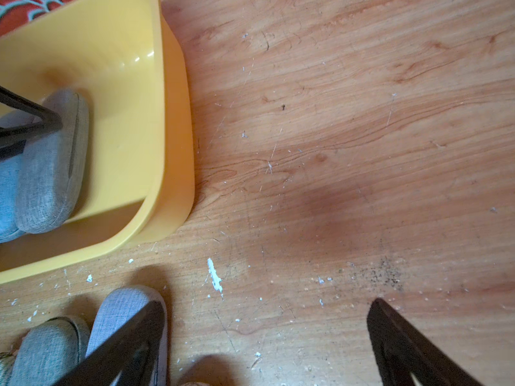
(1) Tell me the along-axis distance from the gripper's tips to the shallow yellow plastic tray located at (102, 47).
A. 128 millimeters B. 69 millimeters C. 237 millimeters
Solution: C
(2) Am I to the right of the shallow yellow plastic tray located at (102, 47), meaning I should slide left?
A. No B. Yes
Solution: B
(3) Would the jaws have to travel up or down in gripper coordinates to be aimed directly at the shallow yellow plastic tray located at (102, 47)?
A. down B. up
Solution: B
